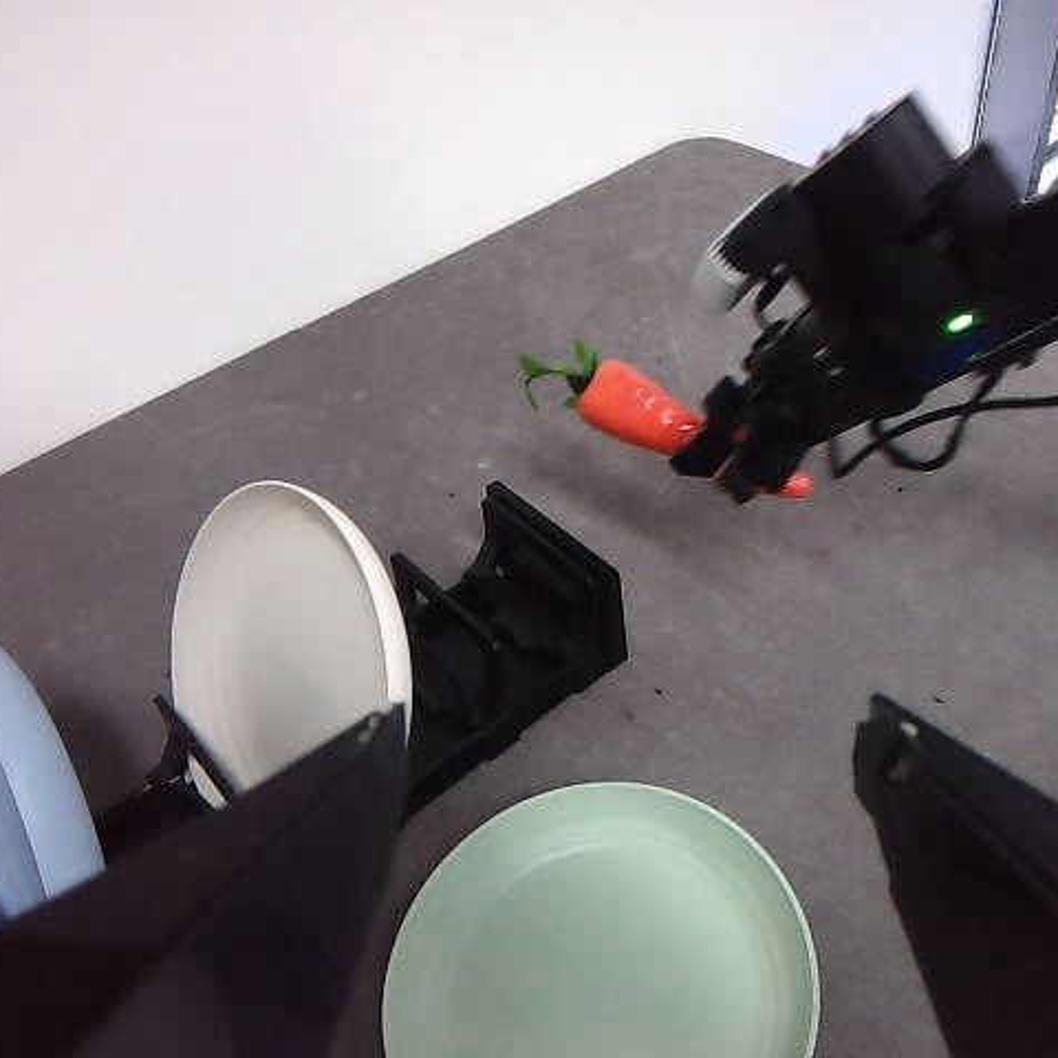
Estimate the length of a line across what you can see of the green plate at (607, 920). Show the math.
Physical size ≈ 19.4 cm
Edge pixels: (406, 920), (803, 920)
Size in pixels = 803 - 406 = 397 px
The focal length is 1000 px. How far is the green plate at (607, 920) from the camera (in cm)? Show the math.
Depth = focal length * physical size / size in pixels = 1000 * 19.4 / 397 = 48.9 cm
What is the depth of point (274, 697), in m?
0.546
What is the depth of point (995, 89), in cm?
214.0
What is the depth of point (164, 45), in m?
0.713
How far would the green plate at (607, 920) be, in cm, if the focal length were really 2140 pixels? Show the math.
Depth = focal length * physical size / size in pixels = 2140 * 19.4 / 397 = 104.6 cm
